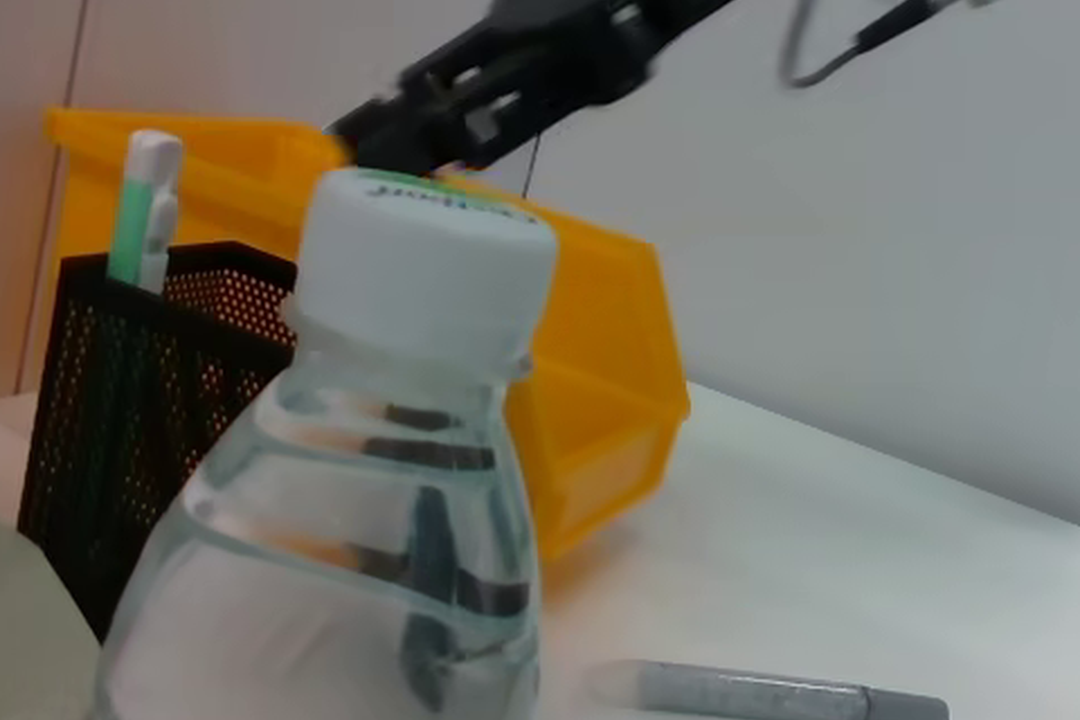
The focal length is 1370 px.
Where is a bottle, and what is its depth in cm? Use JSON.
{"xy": [313, 700], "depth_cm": 16.3}
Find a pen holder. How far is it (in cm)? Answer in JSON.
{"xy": [149, 379], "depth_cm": 34.8}
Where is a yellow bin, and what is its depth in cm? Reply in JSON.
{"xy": [599, 412], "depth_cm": 54.6}
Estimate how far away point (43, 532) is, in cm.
36.4
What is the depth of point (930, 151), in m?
0.797
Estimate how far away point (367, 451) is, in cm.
16.7
